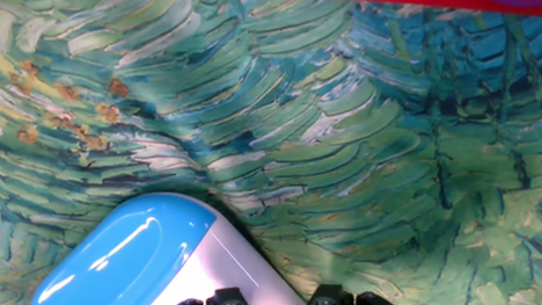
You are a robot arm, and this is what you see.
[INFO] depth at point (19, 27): 29.7 cm
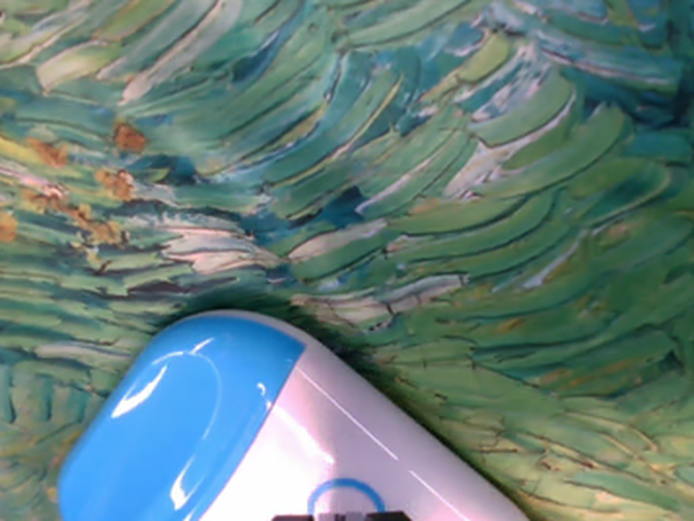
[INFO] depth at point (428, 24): 24.2 cm
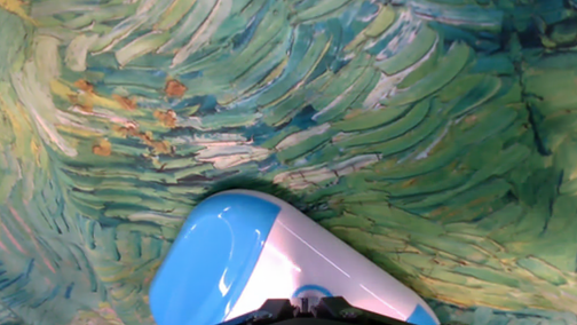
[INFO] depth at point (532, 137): 22.7 cm
